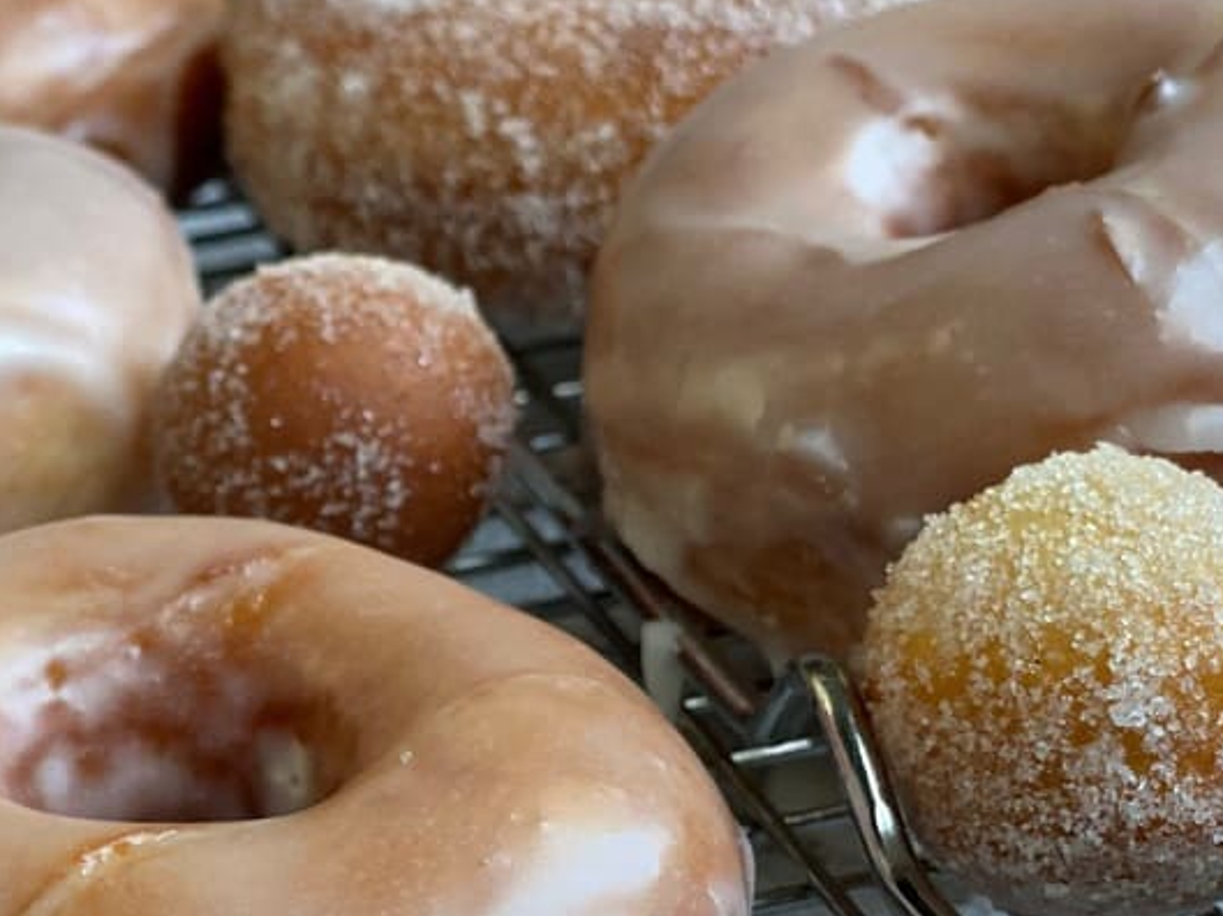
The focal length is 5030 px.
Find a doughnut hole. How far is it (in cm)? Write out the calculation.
Position in the image: (1101, 688)
Endpoints: (1046, 461), (1161, 914)
Apparent span = √((1161 - 1046)² + (914 - 461)²) = 467 px
Physical span ≈ 3.7 cm
Depth = focal length · physical span / apparent span = 5030 · 3.7 / 467 = 39.9 cm
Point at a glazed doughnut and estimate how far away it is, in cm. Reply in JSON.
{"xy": [158, 887], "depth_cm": 37.7}
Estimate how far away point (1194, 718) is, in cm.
39.5
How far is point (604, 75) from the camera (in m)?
0.523
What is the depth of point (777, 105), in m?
0.479
